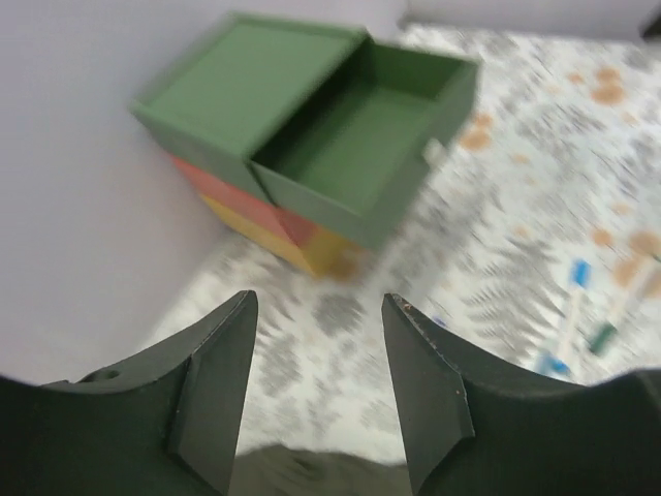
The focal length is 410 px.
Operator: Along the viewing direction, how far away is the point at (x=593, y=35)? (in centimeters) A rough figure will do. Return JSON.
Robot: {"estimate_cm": 63}
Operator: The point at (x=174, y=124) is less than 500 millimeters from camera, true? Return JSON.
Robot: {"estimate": true}
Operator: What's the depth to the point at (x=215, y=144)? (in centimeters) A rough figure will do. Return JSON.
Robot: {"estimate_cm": 36}
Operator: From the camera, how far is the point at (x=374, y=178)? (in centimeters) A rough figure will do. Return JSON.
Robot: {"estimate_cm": 38}
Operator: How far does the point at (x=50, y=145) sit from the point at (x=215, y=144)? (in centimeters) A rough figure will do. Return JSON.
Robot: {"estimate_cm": 18}
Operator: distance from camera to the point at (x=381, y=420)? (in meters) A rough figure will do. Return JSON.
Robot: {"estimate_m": 0.41}
